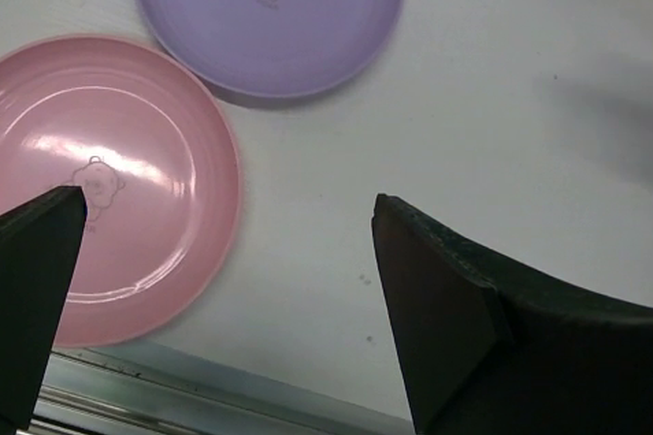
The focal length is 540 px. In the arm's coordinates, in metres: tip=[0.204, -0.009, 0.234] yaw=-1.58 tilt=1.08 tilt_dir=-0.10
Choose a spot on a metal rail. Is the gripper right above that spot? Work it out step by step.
Metal rail: at (151, 420)
Spot straight below the gripper: (186, 229)
Error right in the picture ≈ -0.019 m
Error up in the picture ≈ -0.125 m
Picture right, in the arm's axes = (cos(yaw), sin(yaw)) = (cos(-1.58), sin(-1.58)) = (-0.009, -1.000)
Picture up, in the arm's axes = (-sin(yaw), cos(yaw)) = (1.000, -0.009)
Move = error right × picture right + error up × picture up = -0.019 × (-0.009, -1.000) + (-0.125) × (1.000, -0.009) = (-0.125, 0.020) m
Target = tip + move = (0.204, -0.009) + (-0.125, 0.020) = (0.079, 0.011) m
Length of the move = √((-0.125)² + 0.020²) = 0.127 m
Lined up (within 0.02 m)? 0.127 ≥ 0.02, so no
